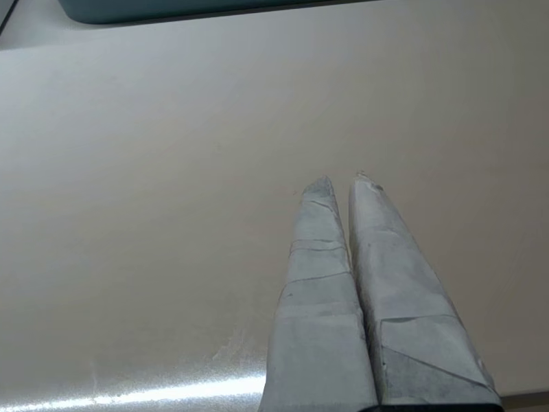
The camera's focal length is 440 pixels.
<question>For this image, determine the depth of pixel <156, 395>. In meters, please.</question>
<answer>0.196 meters</answer>
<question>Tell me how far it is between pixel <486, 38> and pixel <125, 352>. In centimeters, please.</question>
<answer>33.5 centimeters</answer>
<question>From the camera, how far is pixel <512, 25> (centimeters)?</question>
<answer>34.4 centimeters</answer>
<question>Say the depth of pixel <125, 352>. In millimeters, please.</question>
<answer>210 millimeters</answer>
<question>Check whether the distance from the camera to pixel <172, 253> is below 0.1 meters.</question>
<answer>no</answer>
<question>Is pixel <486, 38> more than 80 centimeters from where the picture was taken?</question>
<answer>no</answer>
